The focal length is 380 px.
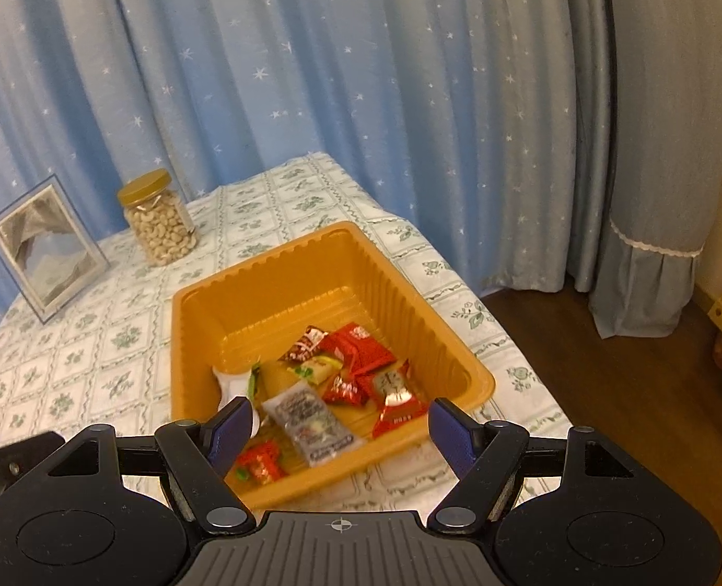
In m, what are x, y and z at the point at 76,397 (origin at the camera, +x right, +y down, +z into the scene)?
(-0.352, 0.126, 0.378)

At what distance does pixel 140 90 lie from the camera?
0.646m

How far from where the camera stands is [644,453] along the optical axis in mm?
834

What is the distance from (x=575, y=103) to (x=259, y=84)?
0.880 metres

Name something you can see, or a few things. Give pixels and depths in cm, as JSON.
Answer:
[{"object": "orange tray", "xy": [451, 338], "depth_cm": 25.8}]

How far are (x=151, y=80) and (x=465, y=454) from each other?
2.835 feet

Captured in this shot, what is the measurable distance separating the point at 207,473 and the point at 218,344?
348mm

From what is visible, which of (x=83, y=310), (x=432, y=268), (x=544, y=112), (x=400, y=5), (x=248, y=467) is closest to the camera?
(x=248, y=467)

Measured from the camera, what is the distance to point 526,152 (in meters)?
1.087

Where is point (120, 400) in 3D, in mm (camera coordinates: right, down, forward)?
(-266, 118, 363)

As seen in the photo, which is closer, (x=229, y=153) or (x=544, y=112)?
(x=229, y=153)

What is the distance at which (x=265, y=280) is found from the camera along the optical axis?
15.91 inches

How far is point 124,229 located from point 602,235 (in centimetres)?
142.2

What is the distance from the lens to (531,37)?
2.794 feet

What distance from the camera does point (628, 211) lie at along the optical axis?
947mm

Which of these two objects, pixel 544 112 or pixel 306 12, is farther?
pixel 544 112

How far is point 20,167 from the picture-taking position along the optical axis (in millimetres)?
624

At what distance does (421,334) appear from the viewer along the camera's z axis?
0.287 meters
